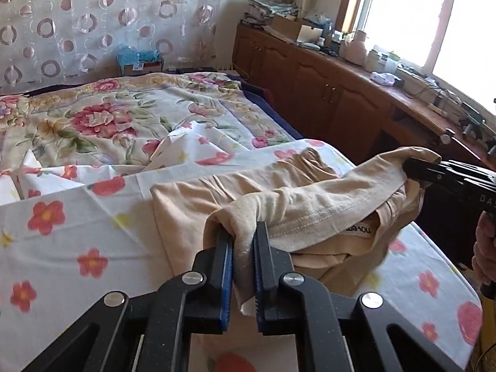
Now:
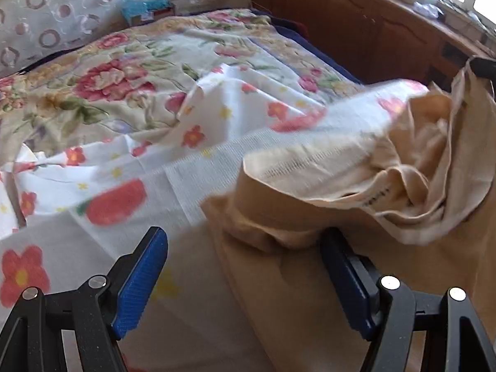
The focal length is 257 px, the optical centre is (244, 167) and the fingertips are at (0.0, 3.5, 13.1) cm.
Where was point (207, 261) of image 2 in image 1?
[149, 214]
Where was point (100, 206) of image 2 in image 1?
[99, 187]
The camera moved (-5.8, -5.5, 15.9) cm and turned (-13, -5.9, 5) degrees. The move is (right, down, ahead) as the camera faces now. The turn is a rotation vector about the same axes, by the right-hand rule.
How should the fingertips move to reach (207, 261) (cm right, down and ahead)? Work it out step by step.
In image 1: (149, 214)
Lens distortion: small
Corrected for the turn = (149, 214) rotated by (13, 5.9, -5) degrees = (181, 161)
Shift in y = 161 - 261 = -100 px
Pixels from centre = 161 - 167 = -6 px
Depth = (focal length * move down - pixels from centre * move ahead) / shift = (257 * (-5.5) - (-6) * 15.9) / (-100) = (-1413.5 - (-95.4)) / (-100) = -1318.1 / (-100) = 13.2 cm
Right of the camera: about -2.0 cm
Down from the camera: about 5.1 cm
Offset = (right, down, depth) - fingertips = (-2.0, 5.1, 13.2) - (0.0, 3.5, 13.1) = (-2.0, 1.6, 0.1) cm
If I closed now, would that point be between the fingertips? maybe
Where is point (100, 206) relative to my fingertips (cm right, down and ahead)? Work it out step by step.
In image 1: (99, 187)
Lens distortion: noticeable, but triangulation still works here
Corrected for the turn = (99, 187) rotated by (13, 5.9, -5) degrees = (131, 140)
Shift in y = 140 - 206 = -66 px
Pixels from centre = 140 - 167 = -27 px
Depth = (focal length * move down - pixels from centre * move ahead) / shift = (257 * (-5.5) - (-27) * 15.9) / (-66) = (-1413.5 - (-429.3)) / (-66) = -984.2 / (-66) = 14.9 cm
Right of the camera: about -9.5 cm
Down from the camera: about 2.6 cm
Offset = (right, down, depth) - fingertips = (-9.5, 2.6, 14.9) - (0.0, 3.5, 13.1) = (-9.5, -0.9, 1.8) cm
If I closed now, would that point be between the fingertips? no
